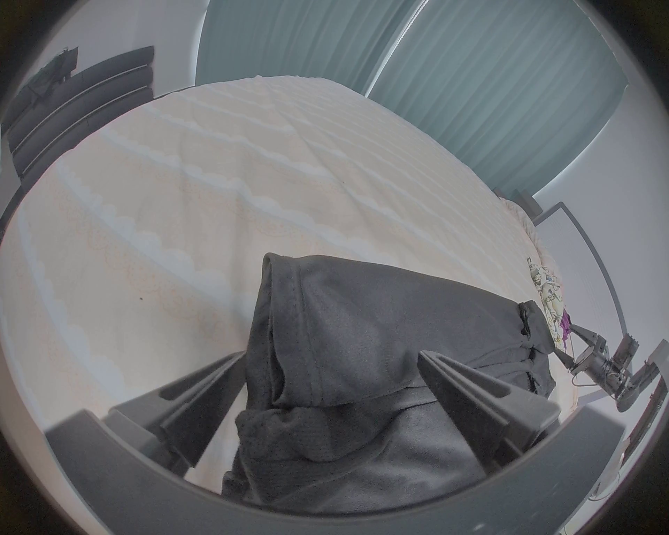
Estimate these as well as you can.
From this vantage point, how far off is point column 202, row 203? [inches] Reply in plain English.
I'd estimate 4.6 inches.
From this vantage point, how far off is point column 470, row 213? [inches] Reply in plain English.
I'd estimate 14.7 inches.
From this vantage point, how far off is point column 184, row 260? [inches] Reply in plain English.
I'd estimate 3.7 inches.
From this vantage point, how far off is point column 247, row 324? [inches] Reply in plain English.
I'd estimate 3.7 inches.
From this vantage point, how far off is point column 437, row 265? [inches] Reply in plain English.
I'd estimate 7.6 inches.
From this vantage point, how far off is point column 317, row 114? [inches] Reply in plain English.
I'd estimate 11.9 inches.
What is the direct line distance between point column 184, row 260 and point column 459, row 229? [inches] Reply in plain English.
Around 14.6 inches.
